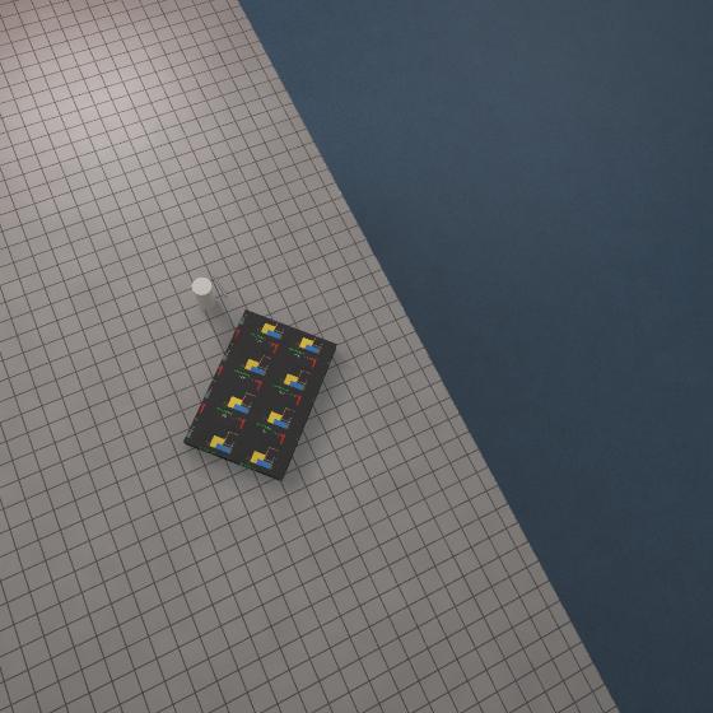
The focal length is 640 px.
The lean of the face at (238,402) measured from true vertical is 90 degrees.
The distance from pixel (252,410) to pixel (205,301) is 6.4 inches.
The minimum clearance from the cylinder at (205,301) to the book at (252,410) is 1.8 inches.
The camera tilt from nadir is 20 degrees.
